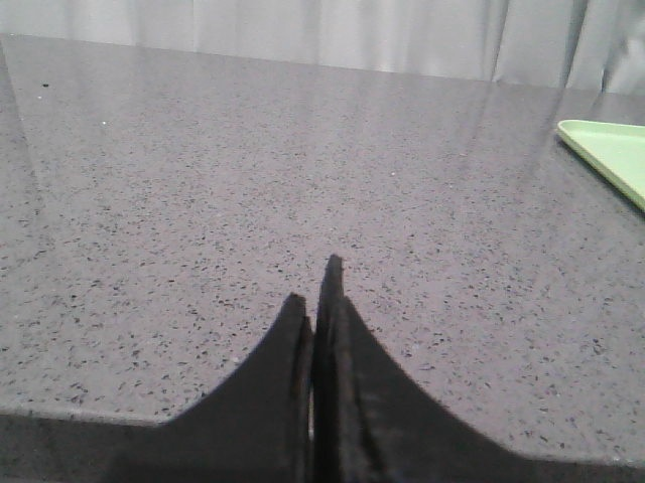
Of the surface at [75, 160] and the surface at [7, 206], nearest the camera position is the surface at [7, 206].
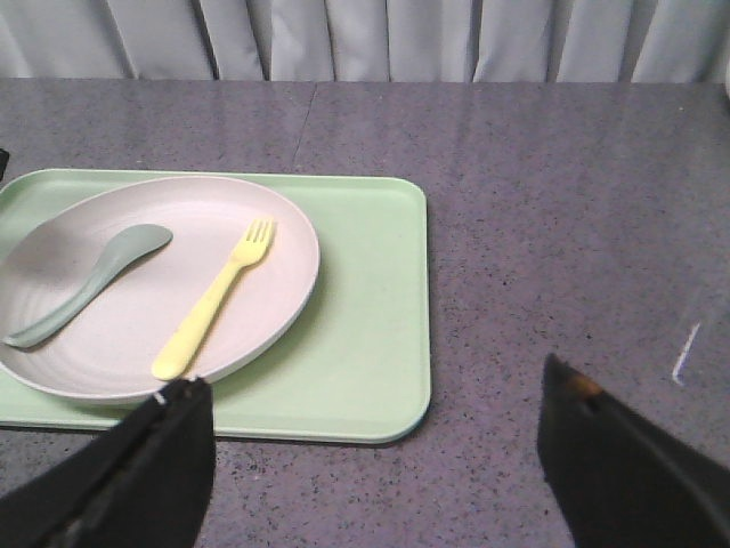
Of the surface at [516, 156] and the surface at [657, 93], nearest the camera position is the surface at [516, 156].
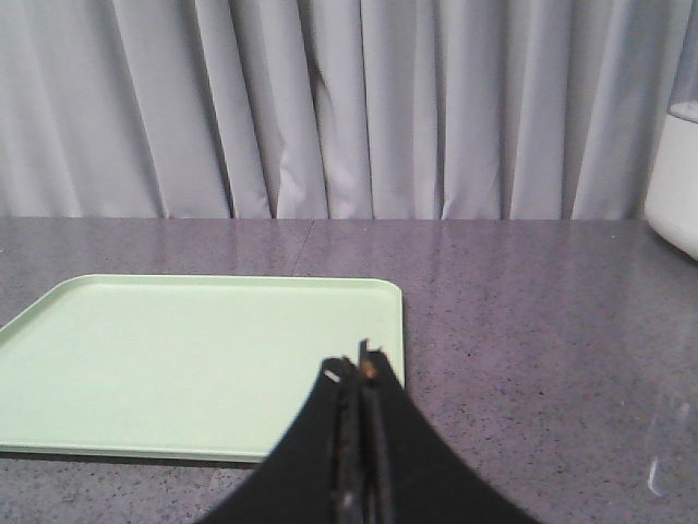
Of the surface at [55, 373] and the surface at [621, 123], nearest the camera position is the surface at [55, 373].
